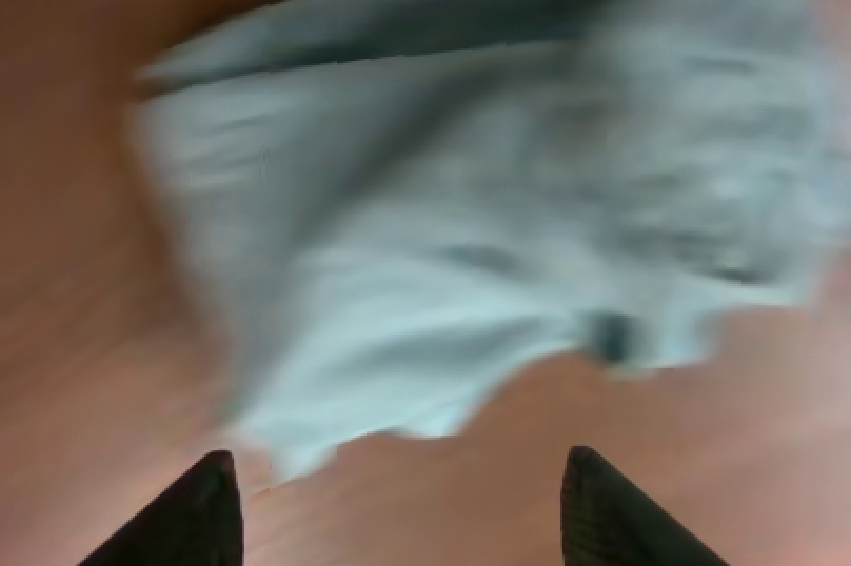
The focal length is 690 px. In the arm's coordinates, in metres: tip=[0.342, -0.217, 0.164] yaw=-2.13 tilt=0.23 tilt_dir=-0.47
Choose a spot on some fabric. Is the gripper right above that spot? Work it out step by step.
Fabric: pixel (472, 192)
Spot straight below the gripper: (412, 243)
Gap right in the picture ≈ 0.022 m
Gap up in the picture ≈ 0.016 m
Picture right, in the arm's axes = (cos(yaw), sin(yaw)) = (cos(-2.13), sin(-2.13)) = (-0.531, -0.848)
Picture up, in the arm's axes = (-sin(yaw), cos(yaw)) = (0.848, -0.531)
Move = gap right · picture right + gap up · picture up = 0.022 · (-0.531, -0.848) + 0.016 · (0.848, -0.531) = (0.002, -0.027) m
Target = tip + move = (0.342, -0.217) + (0.002, -0.027) = (0.344, -0.244) m
Length of the move = √(0.002² + (-0.027)²) = 0.027 m
Lined up (within 0.02 m)? 0.027 ≥ 0.02, so no
